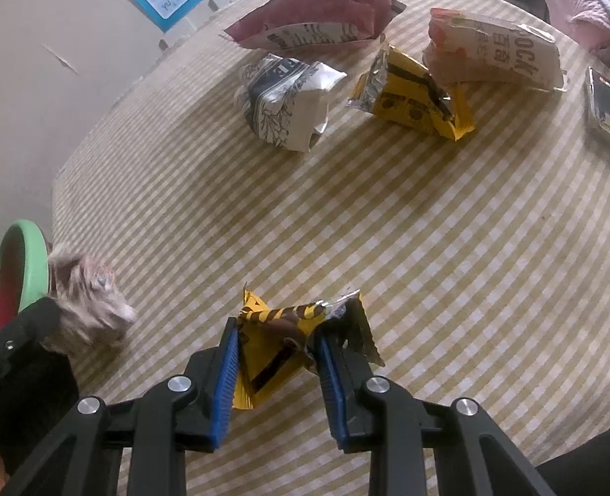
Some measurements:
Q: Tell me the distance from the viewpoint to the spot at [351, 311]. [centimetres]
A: Around 11.0 cm.
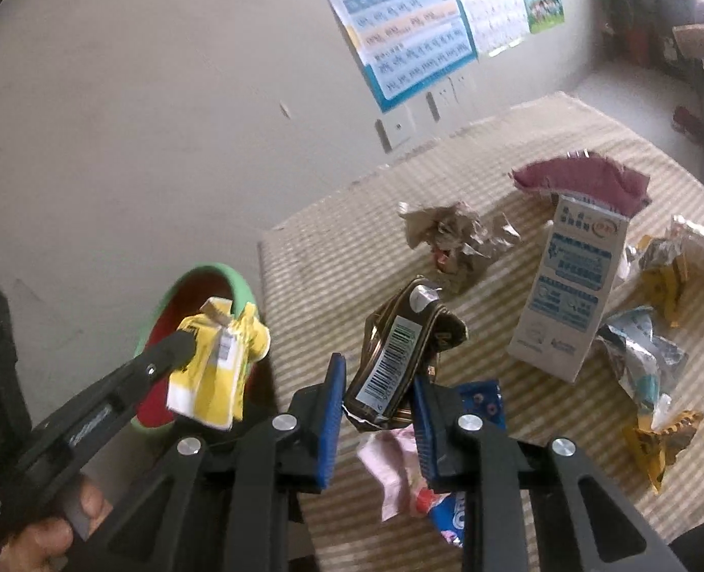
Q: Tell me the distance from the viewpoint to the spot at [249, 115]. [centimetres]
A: Around 48.2 cm.
